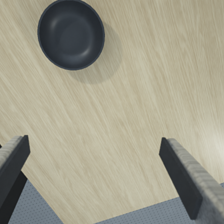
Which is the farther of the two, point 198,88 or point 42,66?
point 198,88

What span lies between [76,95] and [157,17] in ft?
0.632

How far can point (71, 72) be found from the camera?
1.107 ft

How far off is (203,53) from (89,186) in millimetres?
378

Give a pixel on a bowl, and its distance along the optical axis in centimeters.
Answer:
(71, 34), 30.8 centimeters

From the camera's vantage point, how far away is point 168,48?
0.336 meters

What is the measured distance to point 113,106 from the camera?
1.223ft

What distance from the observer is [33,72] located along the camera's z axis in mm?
332

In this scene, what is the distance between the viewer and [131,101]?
1.220ft

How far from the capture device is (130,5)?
302 mm

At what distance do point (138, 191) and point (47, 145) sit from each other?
0.251m

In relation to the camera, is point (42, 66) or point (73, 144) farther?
point (73, 144)

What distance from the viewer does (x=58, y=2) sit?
26.9 cm

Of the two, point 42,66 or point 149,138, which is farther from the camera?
point 149,138

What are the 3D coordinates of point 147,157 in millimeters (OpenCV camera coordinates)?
(80, 105, 433)

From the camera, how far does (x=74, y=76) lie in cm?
34.1

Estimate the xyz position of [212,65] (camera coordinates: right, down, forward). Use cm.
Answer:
(18.4, -8.6, 35.5)

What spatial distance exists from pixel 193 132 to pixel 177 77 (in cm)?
13.2
